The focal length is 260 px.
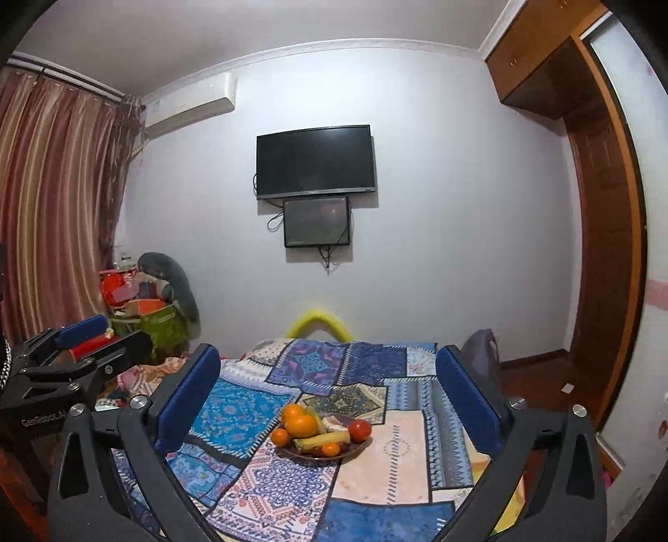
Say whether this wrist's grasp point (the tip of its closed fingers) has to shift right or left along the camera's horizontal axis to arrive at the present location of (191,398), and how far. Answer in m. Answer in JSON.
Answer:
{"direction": "left", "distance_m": 0.056}

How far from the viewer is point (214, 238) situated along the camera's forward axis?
64.97 inches

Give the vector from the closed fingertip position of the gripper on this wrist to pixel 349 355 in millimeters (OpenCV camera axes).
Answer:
(77, 231, 724)

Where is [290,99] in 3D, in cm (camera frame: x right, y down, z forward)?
(-24.9, -122.2, 146.7)

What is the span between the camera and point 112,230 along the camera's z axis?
159.0 cm

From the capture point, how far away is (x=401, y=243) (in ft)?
4.958

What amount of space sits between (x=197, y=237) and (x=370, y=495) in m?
1.794

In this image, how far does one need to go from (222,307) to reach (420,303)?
132.4 centimetres

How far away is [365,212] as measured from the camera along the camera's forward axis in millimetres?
1516

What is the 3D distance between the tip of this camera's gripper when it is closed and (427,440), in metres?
0.473

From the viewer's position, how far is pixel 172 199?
5.435 ft

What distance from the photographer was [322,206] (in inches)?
57.76

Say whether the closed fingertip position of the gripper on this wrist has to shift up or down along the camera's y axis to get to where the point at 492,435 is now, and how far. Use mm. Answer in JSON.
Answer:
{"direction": "down", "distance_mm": 18}

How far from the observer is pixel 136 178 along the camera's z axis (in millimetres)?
1680

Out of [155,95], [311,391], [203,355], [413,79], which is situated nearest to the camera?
[203,355]

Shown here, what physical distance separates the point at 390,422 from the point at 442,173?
1465 mm

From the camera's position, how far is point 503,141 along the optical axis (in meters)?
1.322

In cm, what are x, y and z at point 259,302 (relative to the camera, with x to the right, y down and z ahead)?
(-44.0, 17.3, 166.7)

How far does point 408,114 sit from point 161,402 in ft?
5.991

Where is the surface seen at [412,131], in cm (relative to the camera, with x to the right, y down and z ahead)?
(55.2, -93.8, 140.7)

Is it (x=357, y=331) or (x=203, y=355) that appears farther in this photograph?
(x=357, y=331)

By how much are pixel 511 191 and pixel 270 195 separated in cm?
161.5

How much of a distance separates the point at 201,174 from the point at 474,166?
1886 mm

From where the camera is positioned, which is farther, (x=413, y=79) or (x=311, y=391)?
(x=413, y=79)

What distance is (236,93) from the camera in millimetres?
1496

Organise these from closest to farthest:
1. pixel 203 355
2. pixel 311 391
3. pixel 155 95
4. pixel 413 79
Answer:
1. pixel 203 355
2. pixel 311 391
3. pixel 413 79
4. pixel 155 95

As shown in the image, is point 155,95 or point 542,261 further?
point 155,95
